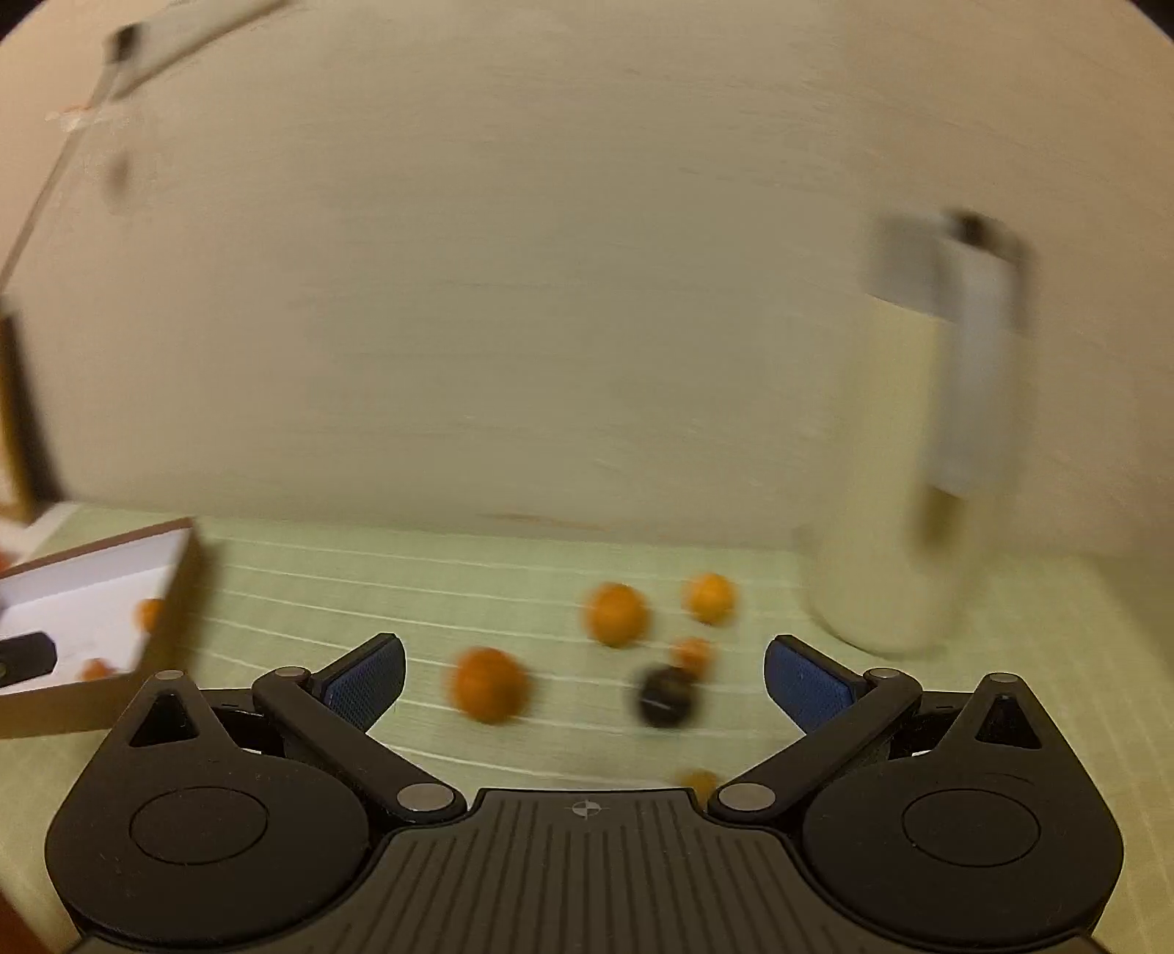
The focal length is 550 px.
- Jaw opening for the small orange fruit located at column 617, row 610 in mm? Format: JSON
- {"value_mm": 38}
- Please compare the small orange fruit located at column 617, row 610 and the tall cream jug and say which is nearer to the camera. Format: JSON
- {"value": "tall cream jug"}
